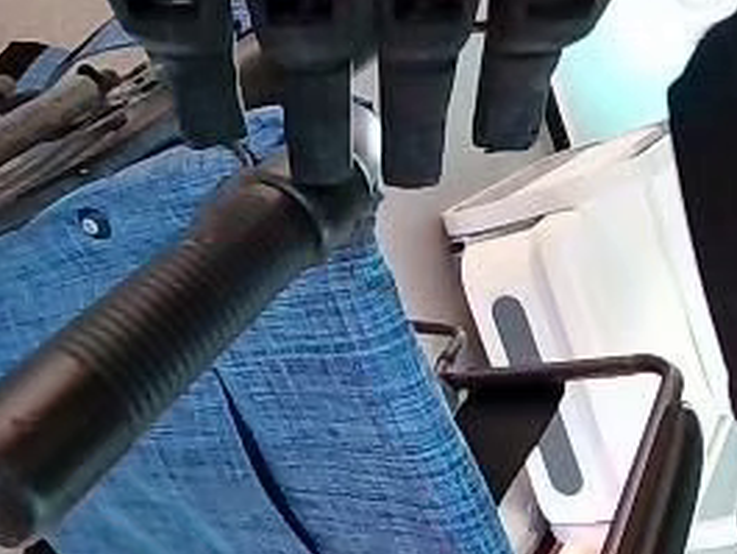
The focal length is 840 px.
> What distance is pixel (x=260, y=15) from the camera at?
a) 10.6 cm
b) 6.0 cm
a
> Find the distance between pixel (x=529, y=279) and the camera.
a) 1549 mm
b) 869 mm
a
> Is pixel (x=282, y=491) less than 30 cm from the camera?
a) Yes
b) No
b
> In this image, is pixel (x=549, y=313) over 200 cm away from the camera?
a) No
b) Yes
a
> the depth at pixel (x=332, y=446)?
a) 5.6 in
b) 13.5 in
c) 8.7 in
b
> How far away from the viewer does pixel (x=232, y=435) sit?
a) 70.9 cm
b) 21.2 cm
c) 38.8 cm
c
